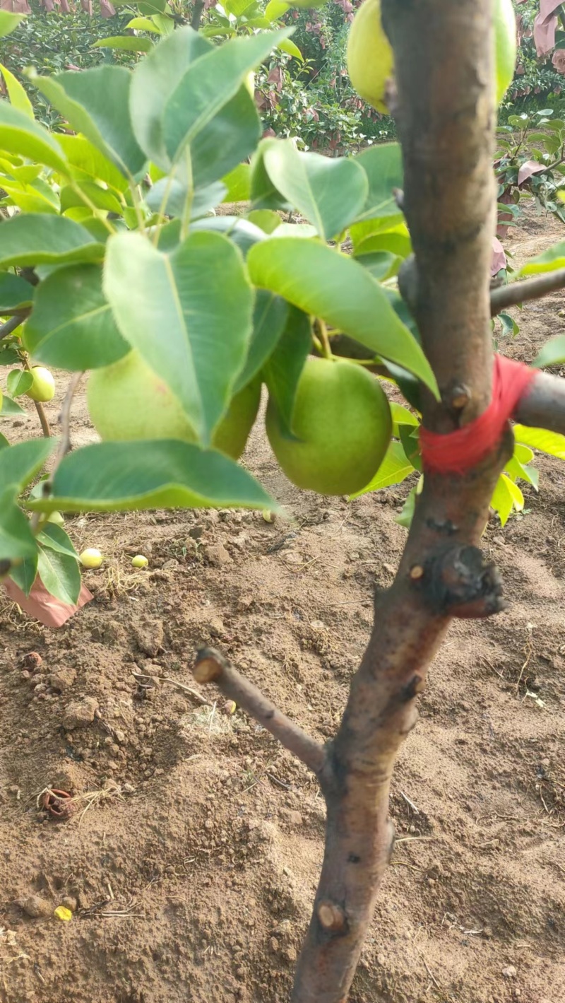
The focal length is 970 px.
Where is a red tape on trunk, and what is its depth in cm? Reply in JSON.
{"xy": [482, 427], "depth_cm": 52.0}
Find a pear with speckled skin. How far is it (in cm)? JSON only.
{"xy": [332, 428], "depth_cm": 52.8}
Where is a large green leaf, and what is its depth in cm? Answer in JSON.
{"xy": [151, 479], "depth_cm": 42.5}
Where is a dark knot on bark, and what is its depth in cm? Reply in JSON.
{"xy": [462, 584], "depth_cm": 53.5}
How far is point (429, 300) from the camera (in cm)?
47.8
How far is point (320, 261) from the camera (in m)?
0.428
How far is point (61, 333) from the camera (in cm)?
47.7
